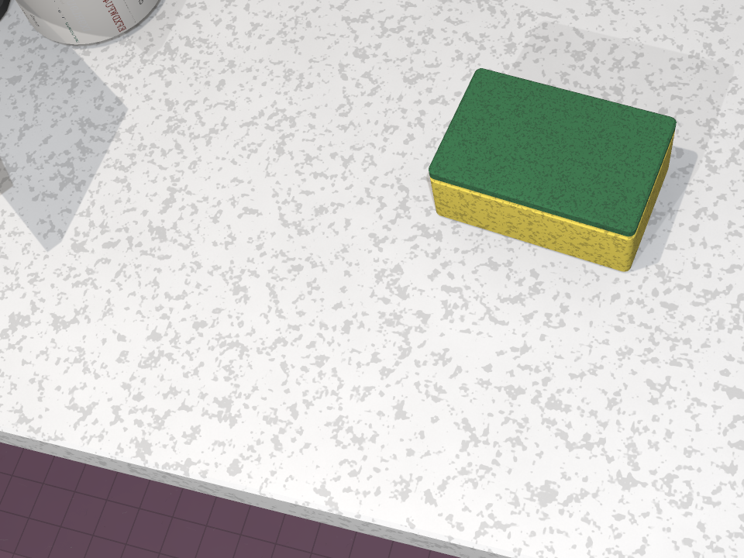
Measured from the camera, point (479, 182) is 48.2 cm away.
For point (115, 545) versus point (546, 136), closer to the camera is point (546, 136).
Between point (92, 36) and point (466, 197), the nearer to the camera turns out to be point (466, 197).
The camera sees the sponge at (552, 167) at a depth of 48.0 cm.
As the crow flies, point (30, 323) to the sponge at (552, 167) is 26.7 cm.
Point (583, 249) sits 49.1 cm from the camera.
